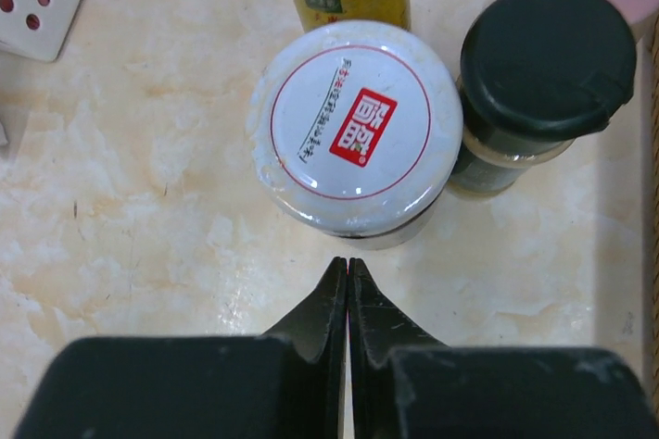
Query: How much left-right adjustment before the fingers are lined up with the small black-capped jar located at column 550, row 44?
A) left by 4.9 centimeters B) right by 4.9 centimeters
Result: B) right by 4.9 centimeters
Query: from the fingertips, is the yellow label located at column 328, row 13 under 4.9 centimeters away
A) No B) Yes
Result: A) No
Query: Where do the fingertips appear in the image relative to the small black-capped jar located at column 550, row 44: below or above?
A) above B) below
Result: B) below
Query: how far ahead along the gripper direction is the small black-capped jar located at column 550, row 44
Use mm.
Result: 12 millimeters
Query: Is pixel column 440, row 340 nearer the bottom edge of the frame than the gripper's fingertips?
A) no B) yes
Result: B) yes
